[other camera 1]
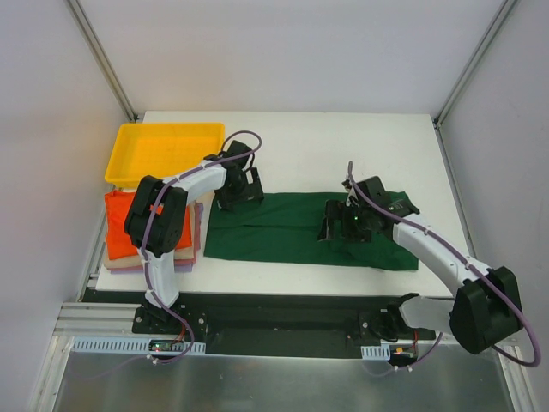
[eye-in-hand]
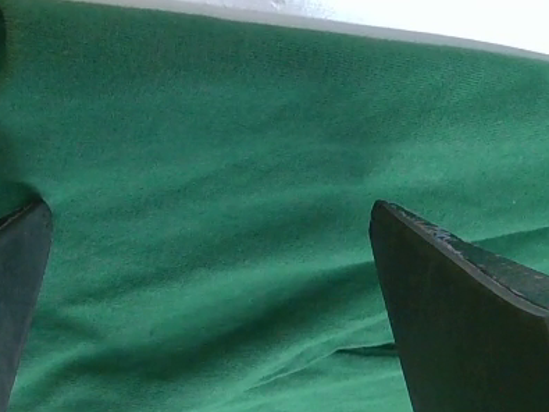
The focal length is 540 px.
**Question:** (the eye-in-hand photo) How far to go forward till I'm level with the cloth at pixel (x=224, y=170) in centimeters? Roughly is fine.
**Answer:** 1 cm

